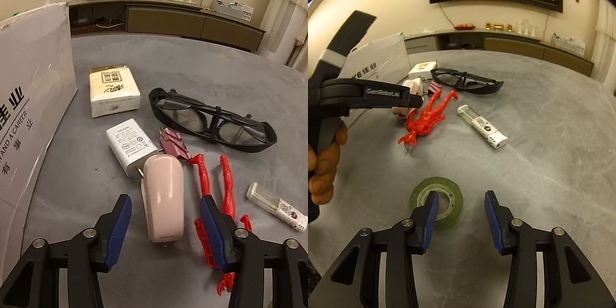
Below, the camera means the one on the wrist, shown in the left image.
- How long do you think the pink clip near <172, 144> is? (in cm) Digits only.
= 3.3
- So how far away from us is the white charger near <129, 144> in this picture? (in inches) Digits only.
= 5.7
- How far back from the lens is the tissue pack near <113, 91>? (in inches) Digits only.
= 6.9
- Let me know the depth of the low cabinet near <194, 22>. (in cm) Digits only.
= 107.7
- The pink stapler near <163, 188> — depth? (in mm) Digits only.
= 109
